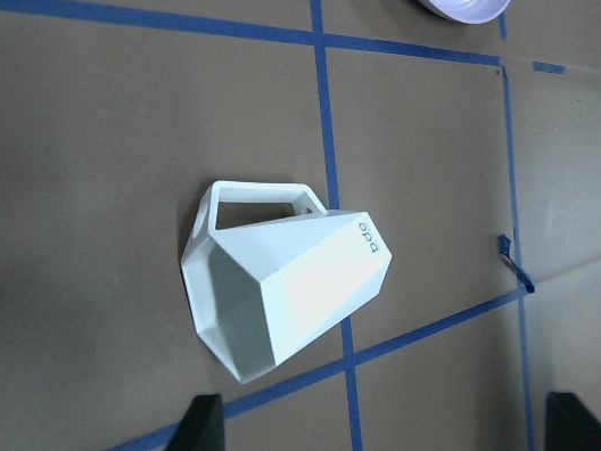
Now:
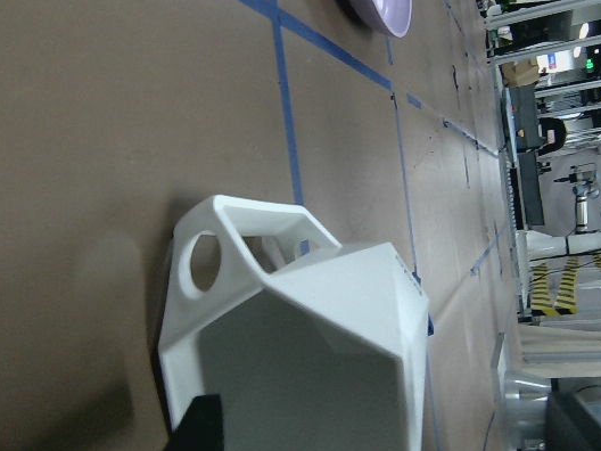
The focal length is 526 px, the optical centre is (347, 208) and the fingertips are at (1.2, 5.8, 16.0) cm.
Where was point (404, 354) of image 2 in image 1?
[261, 282]
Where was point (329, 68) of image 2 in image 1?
[390, 67]
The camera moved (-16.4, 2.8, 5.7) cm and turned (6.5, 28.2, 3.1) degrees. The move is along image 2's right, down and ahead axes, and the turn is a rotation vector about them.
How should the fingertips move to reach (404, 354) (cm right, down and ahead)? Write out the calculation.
In image 1: (261, 282)
Lens distortion: small
Corrected for the turn = (261, 282) rotated by (-6.5, -28.2, -3.1) degrees = (-56, 386)
Parallax in x = -56 − 404 = -460 px
Pixels from centre = -56 − 347 = -403 px
Depth = (focal length × move right − pixels from centre × move ahead) ÷ parallax = (526 × (-16.4) − (-403) × 5.7) ÷ (-460) = (-8626.4 − (-2297.1)) ÷ (-460) = -6329.3 ÷ (-460) = 13.8 cm
Right of the camera = (x − centre x) × depth ÷ focal length = (404 − 347) × 13.8 ÷ 526 = 1.5 cm
Down from the camera = (y − centre y) × depth ÷ focal length = (354 − 208) × 13.8 ÷ 526 = 3.8 cm
Offset = (right, down, depth) − fingertips = (1.5, 3.8, 13.8) − (1.2, 5.8, 16.0) = (0.3, -2.0, -2.2) cm
Between the fingers? no
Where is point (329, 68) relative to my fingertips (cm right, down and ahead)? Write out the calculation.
In image 1: (390, 67)
Lens distortion: small
Corrected for the turn = (390, 67) rotated by (-6.5, -28.2, -3.1) degrees = (113, 126)
Parallax in x = 113 − 329 = -216 px
Pixels from centre = 113 − 347 = -234 px
Depth = (focal length × move right − pixels from centre × move ahead) ÷ parallax = (526 × (-16.4) − (-234) × 5.7) ÷ (-216) = (-8626.4 − (-1333.8)) ÷ (-216) = -7292.6 ÷ (-216) = 33.8 cm
Right of the camera = (x − centre x) × depth ÷ focal length = (329 − 347) × 33.8 ÷ 526 = -1.2 cm
Down from the camera = (y − centre y) × depth ÷ focal length = (68 − 208) × 33.8 ÷ 526 = -9.0 cm
Offset = (right, down, depth) − fingertips = (-1.2, -9.0, 33.8) − (1.2, 5.8, 16.0) = (-2.4, -14.8, 17.8) cm
Between the fingers? no
